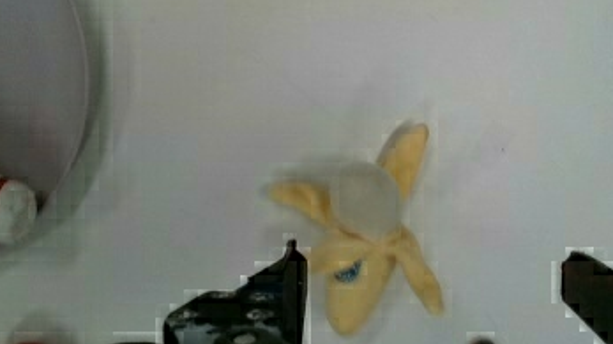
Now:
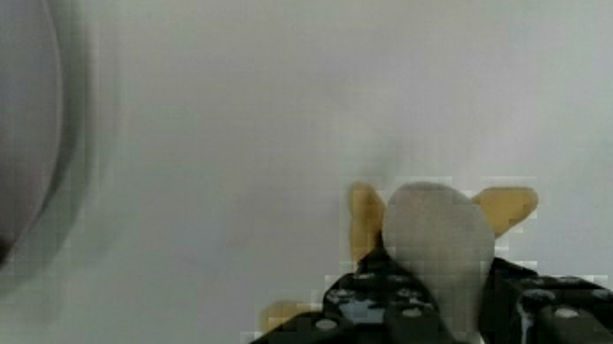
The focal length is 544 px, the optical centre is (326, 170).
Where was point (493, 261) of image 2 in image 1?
on the gripper
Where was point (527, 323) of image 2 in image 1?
on the gripper
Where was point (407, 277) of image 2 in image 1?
on the gripper
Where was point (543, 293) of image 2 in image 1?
on the gripper
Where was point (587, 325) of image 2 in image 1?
on the gripper
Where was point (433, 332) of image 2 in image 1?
on the gripper
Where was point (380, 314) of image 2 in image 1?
on the gripper
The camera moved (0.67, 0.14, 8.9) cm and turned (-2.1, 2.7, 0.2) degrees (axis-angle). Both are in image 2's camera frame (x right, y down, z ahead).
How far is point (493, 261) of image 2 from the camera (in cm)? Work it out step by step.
Same point in image 1: it moves with the camera, so can't triangulate
Depth ≈ 15.6 cm
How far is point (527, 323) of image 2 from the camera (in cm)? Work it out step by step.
Same point in image 1: it moves with the camera, so can't triangulate
Depth ≈ 12.6 cm
